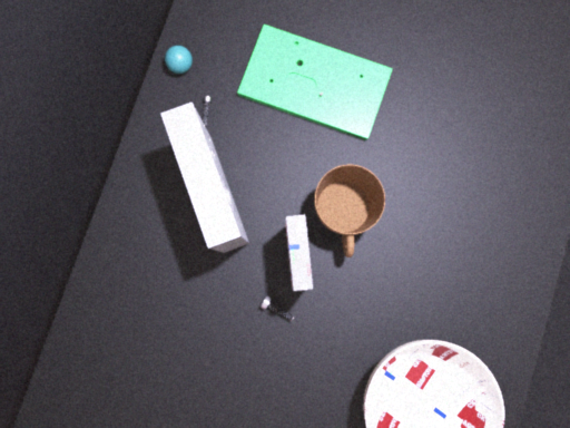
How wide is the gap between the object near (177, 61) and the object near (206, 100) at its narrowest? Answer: 4.5 centimeters
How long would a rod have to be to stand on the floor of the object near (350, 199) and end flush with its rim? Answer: 7.8 centimeters
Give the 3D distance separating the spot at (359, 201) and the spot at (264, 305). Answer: 20.5 centimeters
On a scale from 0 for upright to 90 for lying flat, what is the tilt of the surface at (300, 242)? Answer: 90 deg
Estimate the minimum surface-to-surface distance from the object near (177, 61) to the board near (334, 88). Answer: 7.9 centimeters
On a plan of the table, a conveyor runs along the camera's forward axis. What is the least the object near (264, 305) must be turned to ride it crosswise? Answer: 30 deg
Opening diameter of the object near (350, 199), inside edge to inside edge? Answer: 9.0 centimeters
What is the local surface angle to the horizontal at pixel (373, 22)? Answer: 0 deg
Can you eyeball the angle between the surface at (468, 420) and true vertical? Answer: 43 deg
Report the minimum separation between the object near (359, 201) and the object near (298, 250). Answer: 2.0 centimeters
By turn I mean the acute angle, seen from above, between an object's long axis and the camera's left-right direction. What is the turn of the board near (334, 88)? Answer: 20 deg
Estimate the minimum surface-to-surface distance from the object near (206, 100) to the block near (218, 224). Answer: 1.4 centimeters
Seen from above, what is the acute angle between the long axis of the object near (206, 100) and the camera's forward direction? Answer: 5 deg
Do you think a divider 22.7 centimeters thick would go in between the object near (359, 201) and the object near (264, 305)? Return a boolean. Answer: false
